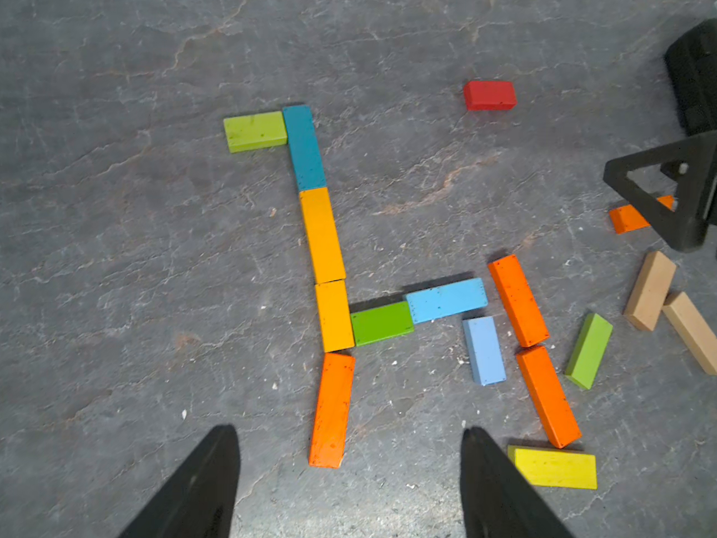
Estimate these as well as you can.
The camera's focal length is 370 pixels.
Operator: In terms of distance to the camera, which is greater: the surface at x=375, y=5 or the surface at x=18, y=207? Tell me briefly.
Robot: Farther: the surface at x=375, y=5
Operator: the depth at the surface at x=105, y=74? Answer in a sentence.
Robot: The camera is 35.8 centimetres from the surface at x=105, y=74.
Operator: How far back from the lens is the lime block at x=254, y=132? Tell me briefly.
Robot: Around 36.8 centimetres.
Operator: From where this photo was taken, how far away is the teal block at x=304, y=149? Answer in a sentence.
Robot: It's roughly 37.8 centimetres from the lens.
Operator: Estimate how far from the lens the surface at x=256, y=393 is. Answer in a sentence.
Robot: I'd estimate 34.6 centimetres.
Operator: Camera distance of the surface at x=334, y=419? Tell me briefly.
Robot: Depth: 34.3 centimetres.
